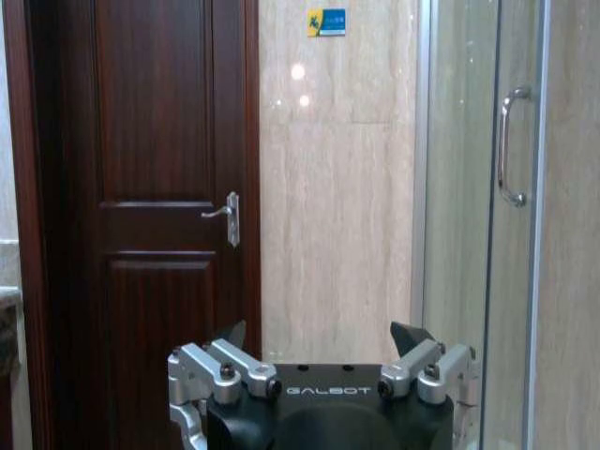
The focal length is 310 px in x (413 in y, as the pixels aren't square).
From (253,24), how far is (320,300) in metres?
0.71

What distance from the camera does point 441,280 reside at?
1.00m

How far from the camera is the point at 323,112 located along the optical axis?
1.00 m

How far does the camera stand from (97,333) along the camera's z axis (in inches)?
46.18

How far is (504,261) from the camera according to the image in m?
0.58

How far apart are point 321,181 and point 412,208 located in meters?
0.31

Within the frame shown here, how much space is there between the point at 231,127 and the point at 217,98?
0.09m

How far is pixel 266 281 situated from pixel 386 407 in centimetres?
92.8

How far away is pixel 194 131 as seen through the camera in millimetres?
1114

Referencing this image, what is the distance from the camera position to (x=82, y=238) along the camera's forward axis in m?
1.15

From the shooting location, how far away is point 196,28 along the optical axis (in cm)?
109.0

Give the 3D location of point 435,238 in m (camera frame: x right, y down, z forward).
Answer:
(0.424, 0.020, 0.988)

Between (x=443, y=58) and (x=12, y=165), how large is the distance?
59.26 inches

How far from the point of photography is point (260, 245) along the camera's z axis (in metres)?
1.02

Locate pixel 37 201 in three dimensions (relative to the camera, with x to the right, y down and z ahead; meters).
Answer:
(-0.908, -0.074, 1.029)

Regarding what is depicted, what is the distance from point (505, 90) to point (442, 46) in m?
0.44

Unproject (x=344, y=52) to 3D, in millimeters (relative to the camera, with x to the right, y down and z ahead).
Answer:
(129, -431, 987)

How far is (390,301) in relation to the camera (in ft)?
3.38
